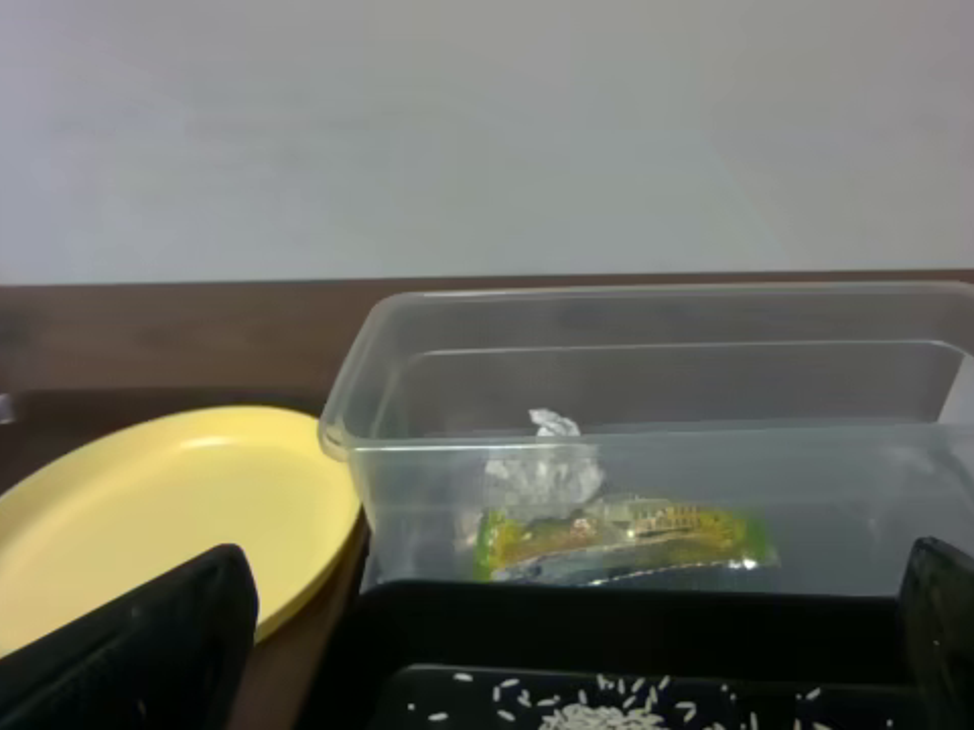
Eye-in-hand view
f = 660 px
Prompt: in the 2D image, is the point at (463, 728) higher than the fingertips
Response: No.

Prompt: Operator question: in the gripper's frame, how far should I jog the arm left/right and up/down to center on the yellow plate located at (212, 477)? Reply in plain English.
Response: The sideways and vertical offset from the gripper's axis to the yellow plate located at (212, 477) is 7.9 in to the left and 5.5 in down.

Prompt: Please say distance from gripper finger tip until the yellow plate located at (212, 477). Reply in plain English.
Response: Straight-line range from the fingertips to the yellow plate: 13.4 in.

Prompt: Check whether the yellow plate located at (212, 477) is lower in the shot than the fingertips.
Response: No.

